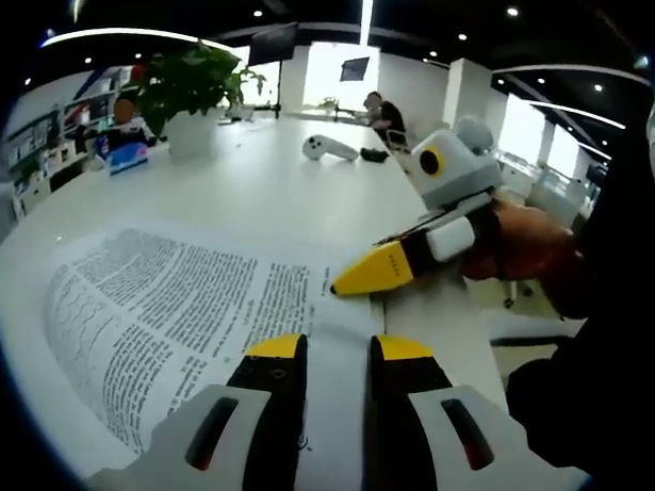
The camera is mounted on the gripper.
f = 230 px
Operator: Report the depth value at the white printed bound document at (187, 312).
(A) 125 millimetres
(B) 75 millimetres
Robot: A
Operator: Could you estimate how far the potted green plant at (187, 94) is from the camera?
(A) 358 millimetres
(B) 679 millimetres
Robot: A
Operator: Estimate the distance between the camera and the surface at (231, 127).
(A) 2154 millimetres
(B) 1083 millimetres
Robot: B
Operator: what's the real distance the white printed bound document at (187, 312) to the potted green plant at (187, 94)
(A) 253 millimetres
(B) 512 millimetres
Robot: B
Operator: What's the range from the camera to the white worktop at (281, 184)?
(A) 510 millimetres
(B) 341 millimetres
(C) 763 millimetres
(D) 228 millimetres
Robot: B
